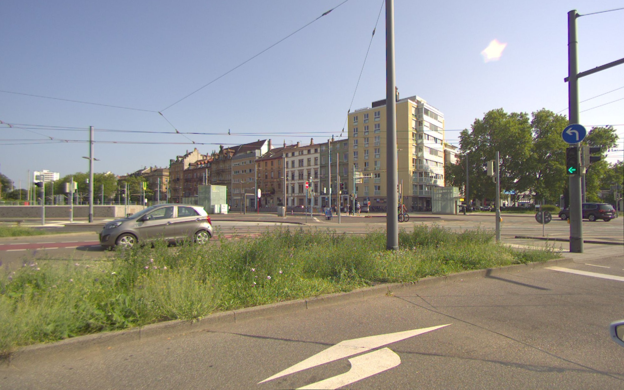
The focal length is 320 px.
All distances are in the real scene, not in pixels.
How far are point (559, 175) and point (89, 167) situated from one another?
2832 inches

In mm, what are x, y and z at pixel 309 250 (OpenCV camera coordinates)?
(-100, 1133, 7172)

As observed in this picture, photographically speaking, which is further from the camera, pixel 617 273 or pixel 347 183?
pixel 347 183

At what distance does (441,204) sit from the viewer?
51130 millimetres

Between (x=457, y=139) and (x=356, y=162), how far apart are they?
22756 millimetres

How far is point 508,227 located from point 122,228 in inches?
770

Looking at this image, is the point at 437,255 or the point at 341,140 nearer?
the point at 437,255

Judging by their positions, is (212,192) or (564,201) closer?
(212,192)

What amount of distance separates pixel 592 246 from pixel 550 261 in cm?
439

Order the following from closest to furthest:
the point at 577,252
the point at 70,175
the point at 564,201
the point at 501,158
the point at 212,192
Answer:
the point at 577,252 → the point at 70,175 → the point at 212,192 → the point at 501,158 → the point at 564,201

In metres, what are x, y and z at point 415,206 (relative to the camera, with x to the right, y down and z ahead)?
(22.22, 1.91, 70.57)

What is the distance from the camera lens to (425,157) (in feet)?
235

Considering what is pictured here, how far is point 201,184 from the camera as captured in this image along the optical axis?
4867 cm

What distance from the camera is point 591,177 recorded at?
60.8 metres

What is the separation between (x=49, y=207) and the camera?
36292 mm

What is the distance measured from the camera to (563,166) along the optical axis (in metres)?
56.9

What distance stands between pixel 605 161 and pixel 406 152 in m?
39.7

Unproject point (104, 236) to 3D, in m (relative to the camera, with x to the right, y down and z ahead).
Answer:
(-8.60, 1.54, 13.08)

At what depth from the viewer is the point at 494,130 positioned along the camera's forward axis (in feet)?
192

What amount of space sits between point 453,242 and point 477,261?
2.01m

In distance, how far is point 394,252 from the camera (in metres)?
6.93

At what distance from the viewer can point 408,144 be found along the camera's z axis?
2683 inches

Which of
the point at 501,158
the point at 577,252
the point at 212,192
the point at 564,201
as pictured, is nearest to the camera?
the point at 577,252
